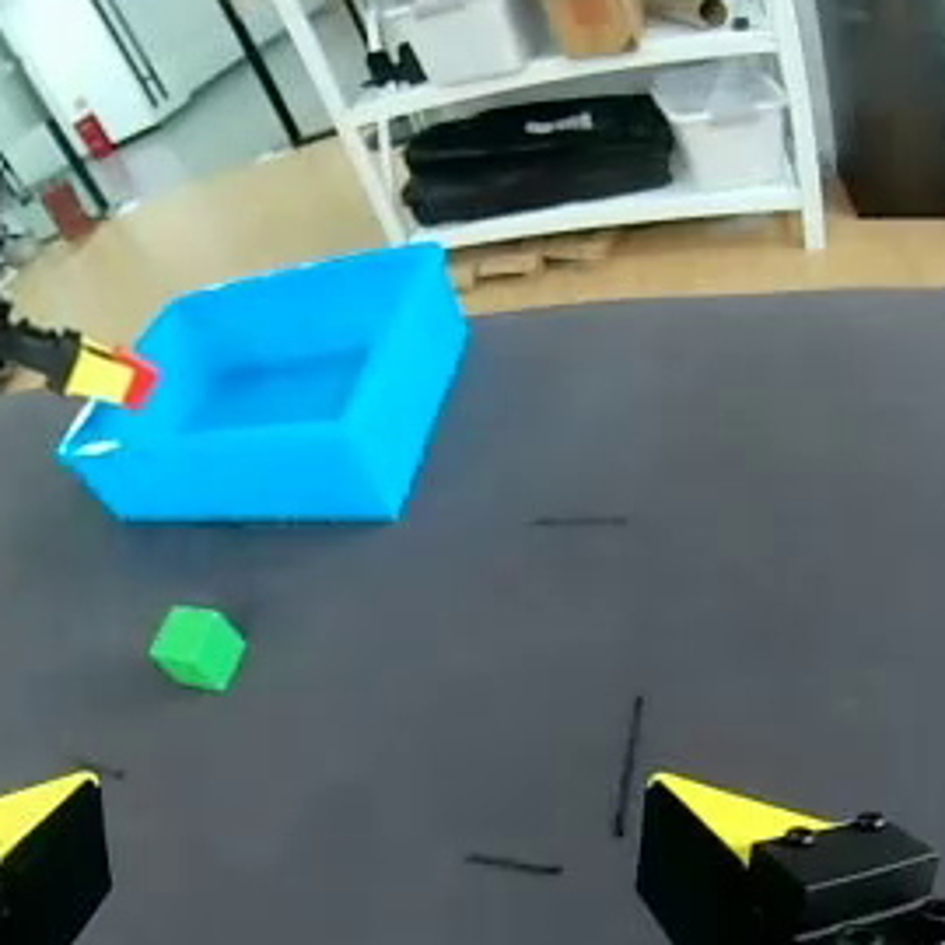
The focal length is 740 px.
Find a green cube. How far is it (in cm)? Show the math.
Position in the image: (201, 645)
Edges: (161, 628), (239, 667)
Size in pixels = √((239 - 161)² + (667 - 628)²) = 87 px
True size ≈ 4.4 cm
Depth = focal length × true size / size in pixels = 740 × 4.4 / 87 = 37.4 cm
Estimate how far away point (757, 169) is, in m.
1.472
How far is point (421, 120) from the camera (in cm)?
196.3
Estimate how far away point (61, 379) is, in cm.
37.5
